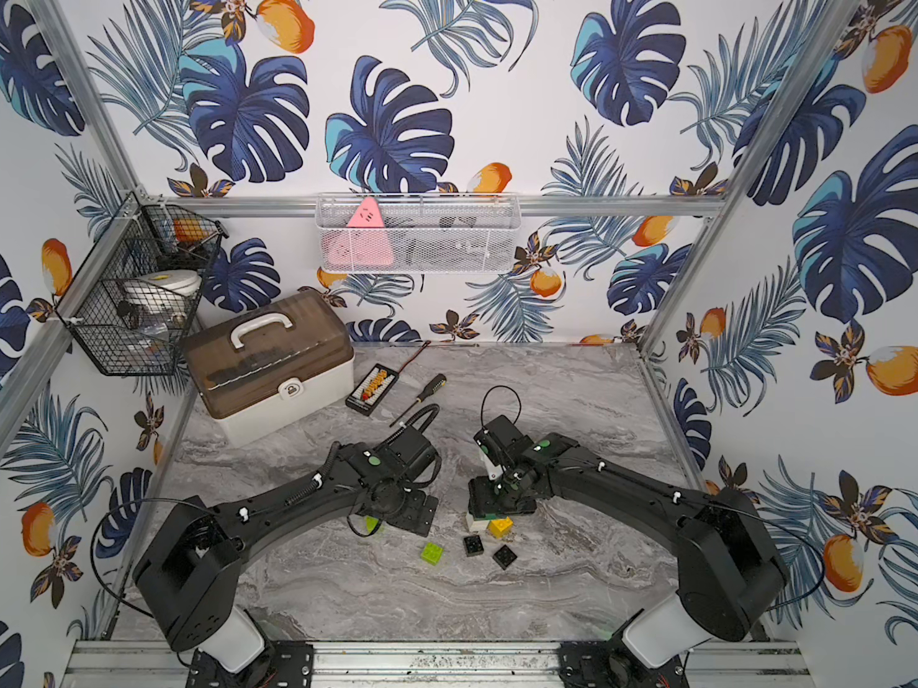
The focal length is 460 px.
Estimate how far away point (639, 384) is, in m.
1.16
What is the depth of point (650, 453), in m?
1.02
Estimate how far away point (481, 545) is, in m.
0.88
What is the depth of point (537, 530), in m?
0.92
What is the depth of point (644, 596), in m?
0.84
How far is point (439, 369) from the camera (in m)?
1.19
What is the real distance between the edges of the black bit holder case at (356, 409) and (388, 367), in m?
0.13
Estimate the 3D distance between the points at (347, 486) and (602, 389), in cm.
82.4
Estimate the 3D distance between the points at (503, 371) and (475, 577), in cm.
53.0
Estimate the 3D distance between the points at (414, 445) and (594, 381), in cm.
68.2
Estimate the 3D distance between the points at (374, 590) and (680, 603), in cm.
50.4
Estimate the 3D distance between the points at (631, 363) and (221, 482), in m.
1.04
